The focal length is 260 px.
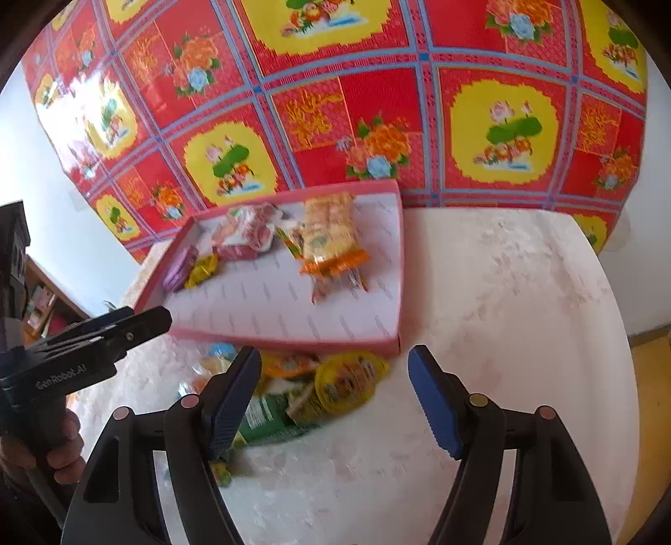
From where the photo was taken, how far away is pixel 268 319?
211mm

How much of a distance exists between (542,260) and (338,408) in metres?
0.204

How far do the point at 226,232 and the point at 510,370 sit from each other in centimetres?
28.5

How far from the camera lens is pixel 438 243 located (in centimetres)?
21.9

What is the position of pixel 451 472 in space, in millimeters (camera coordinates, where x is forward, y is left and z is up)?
(108, -67, -112)

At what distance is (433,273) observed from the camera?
20.1cm

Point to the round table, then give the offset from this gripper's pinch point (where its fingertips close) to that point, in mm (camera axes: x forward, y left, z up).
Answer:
(503, 315), offset (29, -121, 12)

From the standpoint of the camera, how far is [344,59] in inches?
5.94

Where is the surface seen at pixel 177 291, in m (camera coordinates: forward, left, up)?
(0.265, 0.189, -0.013)

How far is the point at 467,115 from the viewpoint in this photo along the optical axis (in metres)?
0.167

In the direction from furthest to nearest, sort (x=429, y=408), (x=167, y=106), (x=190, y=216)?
(x=190, y=216) > (x=167, y=106) > (x=429, y=408)

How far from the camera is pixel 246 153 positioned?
9.36 inches

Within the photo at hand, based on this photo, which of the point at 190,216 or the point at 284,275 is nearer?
the point at 284,275

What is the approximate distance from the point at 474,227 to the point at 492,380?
0.146 meters

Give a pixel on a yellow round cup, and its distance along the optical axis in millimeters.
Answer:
[350,382], 145 millimeters

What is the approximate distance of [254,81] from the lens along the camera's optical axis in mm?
172

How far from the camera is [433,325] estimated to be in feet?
0.566

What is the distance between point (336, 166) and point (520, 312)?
21.2 centimetres

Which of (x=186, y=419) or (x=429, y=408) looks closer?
(x=186, y=419)
